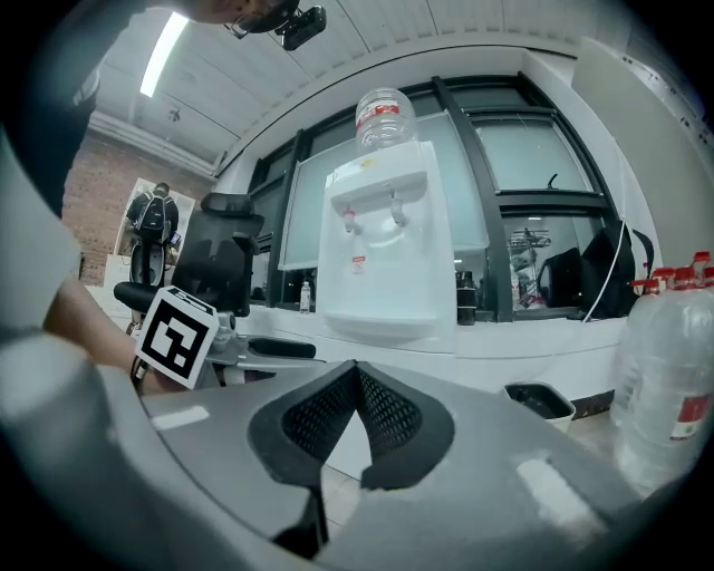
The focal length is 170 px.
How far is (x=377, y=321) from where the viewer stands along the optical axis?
0.28m

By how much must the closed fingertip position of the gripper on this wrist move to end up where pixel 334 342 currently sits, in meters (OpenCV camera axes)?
(-0.042, 0.080, 0.247)

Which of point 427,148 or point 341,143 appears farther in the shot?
point 341,143

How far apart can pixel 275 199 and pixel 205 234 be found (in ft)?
3.68

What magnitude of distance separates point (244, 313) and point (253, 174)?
2.37 m

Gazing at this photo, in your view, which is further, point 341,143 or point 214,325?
point 341,143

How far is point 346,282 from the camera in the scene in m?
0.38

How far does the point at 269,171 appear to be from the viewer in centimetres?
204.7

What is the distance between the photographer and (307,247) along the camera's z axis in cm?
138.2

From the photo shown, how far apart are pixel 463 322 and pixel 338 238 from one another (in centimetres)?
65.6

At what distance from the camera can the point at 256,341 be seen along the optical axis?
19.7 cm

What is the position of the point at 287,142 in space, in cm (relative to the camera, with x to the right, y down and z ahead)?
(-92.7, -187.2, 179.3)

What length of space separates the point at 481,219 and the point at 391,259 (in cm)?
86.1

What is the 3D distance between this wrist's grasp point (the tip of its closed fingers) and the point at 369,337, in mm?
207

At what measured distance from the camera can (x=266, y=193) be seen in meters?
1.84

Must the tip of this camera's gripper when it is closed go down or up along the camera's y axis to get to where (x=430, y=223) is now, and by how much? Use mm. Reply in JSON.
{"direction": "up", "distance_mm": 162}

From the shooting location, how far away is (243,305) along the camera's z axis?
0.67 m

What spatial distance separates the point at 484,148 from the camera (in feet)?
2.48

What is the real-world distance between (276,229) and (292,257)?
0.34 m

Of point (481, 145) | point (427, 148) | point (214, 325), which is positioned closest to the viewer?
point (214, 325)

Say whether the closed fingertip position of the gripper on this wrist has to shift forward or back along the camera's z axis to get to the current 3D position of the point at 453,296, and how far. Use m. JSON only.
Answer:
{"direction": "forward", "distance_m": 0.143}

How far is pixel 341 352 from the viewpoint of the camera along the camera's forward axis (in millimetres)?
345

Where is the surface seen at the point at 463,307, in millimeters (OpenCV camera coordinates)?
(473, 113, 671)

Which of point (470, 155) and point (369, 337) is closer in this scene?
point (369, 337)

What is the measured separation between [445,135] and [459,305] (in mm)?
1230

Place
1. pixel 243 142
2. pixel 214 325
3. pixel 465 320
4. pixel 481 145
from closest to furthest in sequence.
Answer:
pixel 214 325, pixel 465 320, pixel 481 145, pixel 243 142

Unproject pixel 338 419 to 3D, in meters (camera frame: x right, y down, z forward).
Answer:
(-0.010, 0.077, 0.078)
